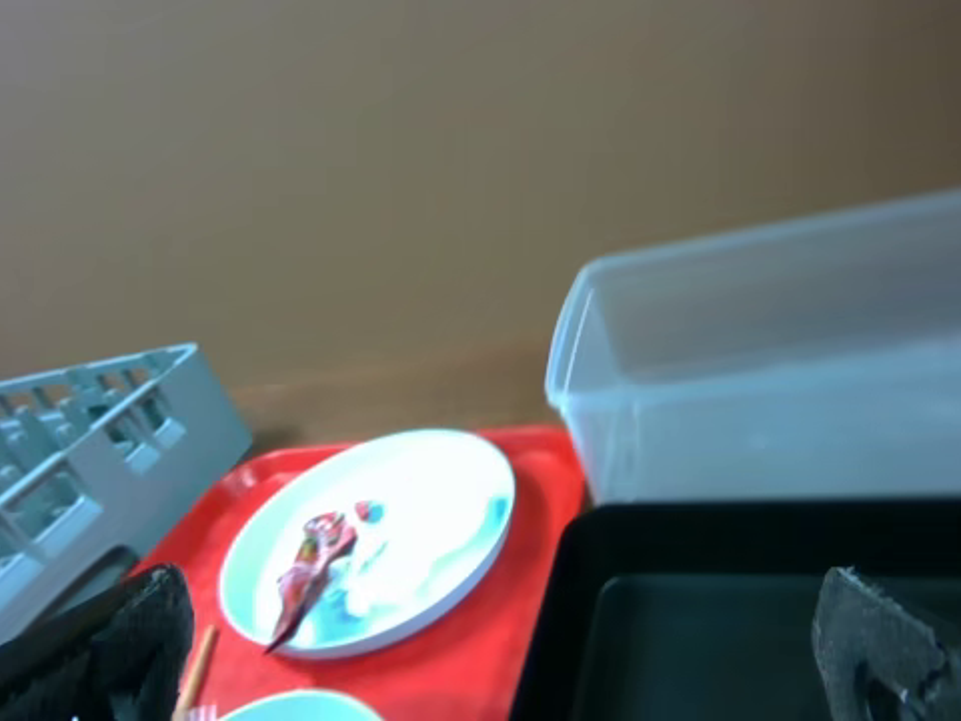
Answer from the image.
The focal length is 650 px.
The end effector points straight at the thin wooden chopstick after shifting 16.7 centimetres to the left and 22.6 centimetres down.
Of the plate @ (435, 473) and the black tray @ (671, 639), the fingers are closer to the black tray.
To be level with the thin wooden chopstick, the gripper must still advance 19.3 centimetres.
